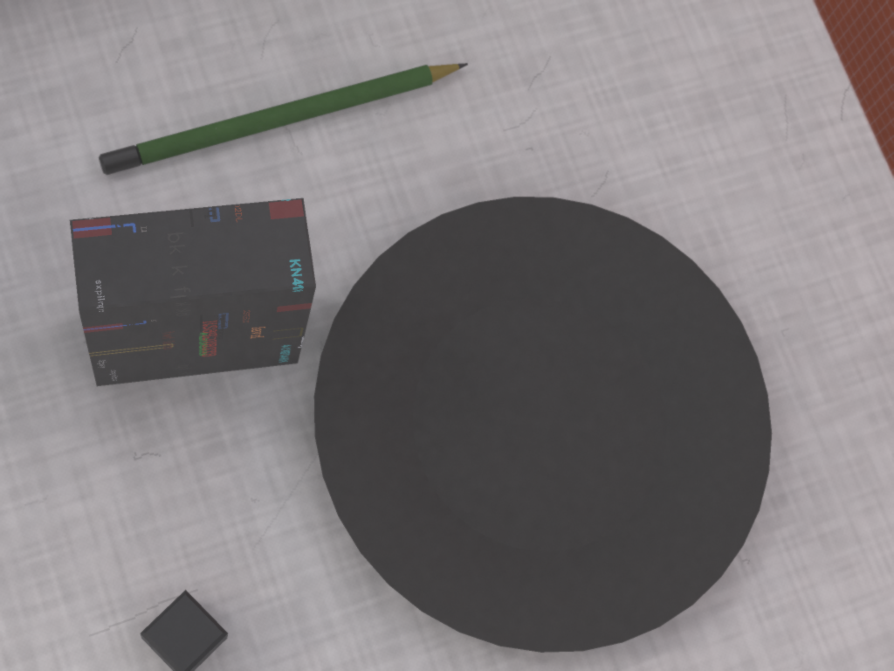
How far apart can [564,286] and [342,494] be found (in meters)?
0.119

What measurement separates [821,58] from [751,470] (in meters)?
0.184

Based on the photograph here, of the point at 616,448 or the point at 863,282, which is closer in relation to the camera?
the point at 616,448

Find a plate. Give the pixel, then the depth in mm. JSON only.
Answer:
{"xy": [542, 424], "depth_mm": 580}

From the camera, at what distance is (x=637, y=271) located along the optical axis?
59.4 cm

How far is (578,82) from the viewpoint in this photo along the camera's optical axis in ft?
2.055

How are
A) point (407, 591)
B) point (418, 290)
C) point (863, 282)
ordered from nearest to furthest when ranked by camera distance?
point (407, 591)
point (418, 290)
point (863, 282)

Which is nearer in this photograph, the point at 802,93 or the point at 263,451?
the point at 263,451

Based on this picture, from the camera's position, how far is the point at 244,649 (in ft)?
1.787

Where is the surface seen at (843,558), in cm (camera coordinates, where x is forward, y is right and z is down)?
(58.8, 14.9, 8.4)

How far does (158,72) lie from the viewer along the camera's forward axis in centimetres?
60.0

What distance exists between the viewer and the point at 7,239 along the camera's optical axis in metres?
0.573

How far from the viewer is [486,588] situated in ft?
1.811

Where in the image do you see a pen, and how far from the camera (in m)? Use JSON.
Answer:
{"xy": [272, 117], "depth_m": 0.593}

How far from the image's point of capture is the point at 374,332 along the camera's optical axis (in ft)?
1.875

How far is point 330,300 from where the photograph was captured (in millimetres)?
585

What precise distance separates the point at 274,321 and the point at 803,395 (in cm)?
21.4

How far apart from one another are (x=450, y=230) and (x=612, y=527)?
125 mm

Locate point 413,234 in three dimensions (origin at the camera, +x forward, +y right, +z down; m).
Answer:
(0.581, -0.012, -0.037)
